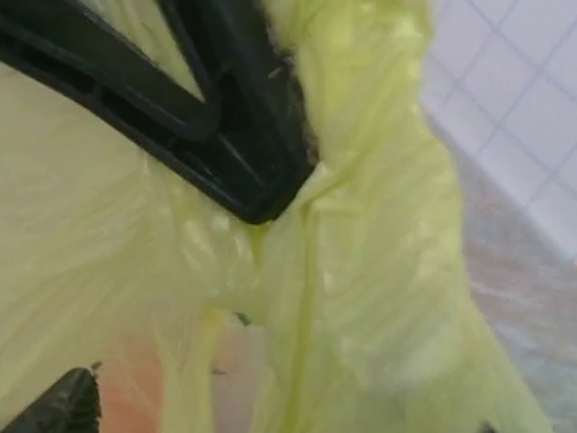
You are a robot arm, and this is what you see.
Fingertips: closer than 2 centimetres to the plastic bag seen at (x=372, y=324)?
nope
